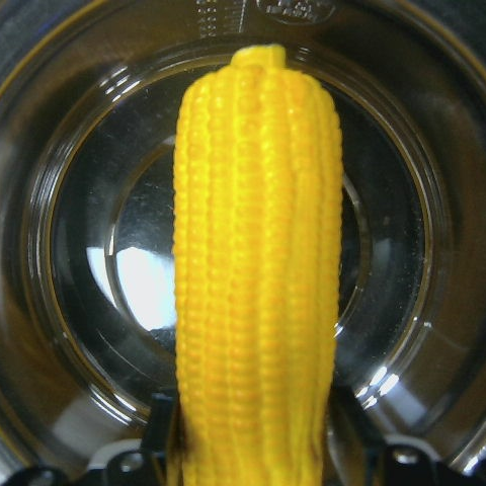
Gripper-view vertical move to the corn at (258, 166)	up
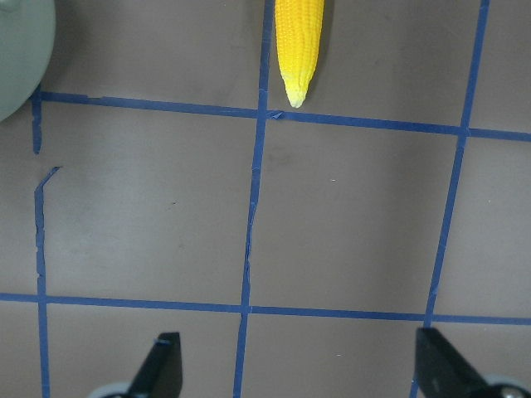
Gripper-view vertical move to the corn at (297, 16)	up
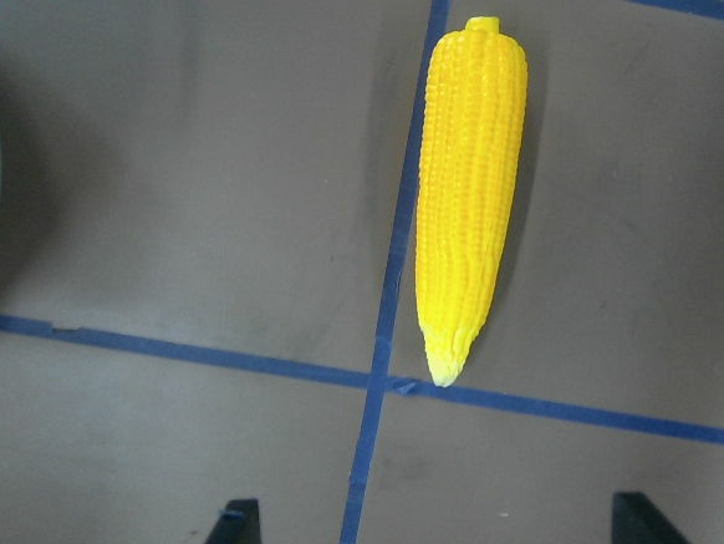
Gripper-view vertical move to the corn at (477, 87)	up
